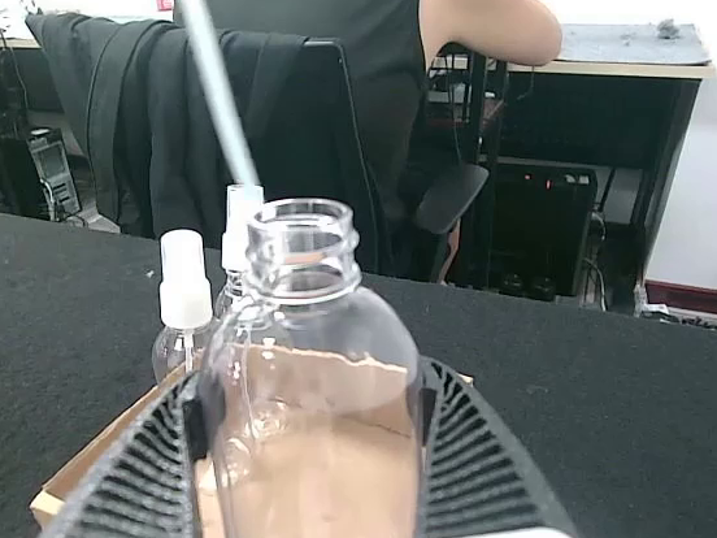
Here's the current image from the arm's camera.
Input: what is distance of the surface at (557, 425) to the camera
Give it in cm. Roughly is fine. Spell it out.
Output: Thirty-two centimetres
Input: From where this photo was taken, how far away is the surface at (563, 432)? Give it in cm. Roughly is fine. Spell it out.
Output: Thirty-two centimetres
Input: Please determine how far apart the surface at (589, 8) and the surface at (603, 144) are. Give it in cm. Roughly is fine. Spell it out.
Output: Thirty-seven centimetres
Input: Looking at this photo, is the surface at (589, 8) or the surface at (131, 35) farther from where the picture was taken?
Output: The surface at (589, 8)
Input: How distant is the surface at (131, 35) from the surface at (557, 425)? Give it in cm. Roughly is fine. Spell it out.
Output: Fifty-seven centimetres
